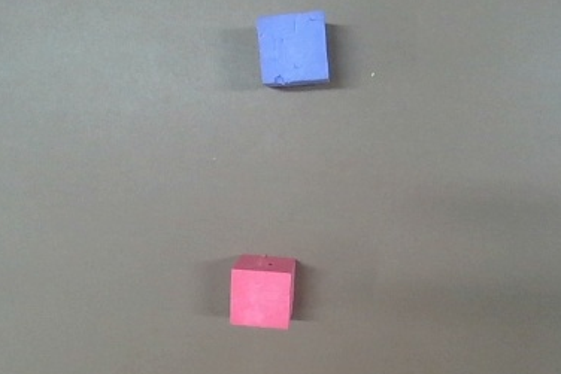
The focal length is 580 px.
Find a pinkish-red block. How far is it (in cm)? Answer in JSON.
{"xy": [263, 279], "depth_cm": 57.4}
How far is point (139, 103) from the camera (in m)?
0.60
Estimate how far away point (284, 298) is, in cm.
57.7
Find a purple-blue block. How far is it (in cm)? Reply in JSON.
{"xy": [293, 37], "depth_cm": 52.0}
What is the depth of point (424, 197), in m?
0.61
